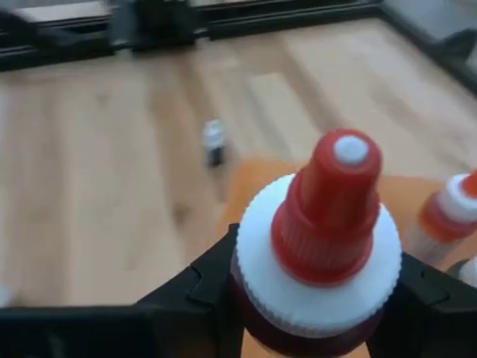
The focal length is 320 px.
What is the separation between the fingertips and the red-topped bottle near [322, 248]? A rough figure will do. 5 cm
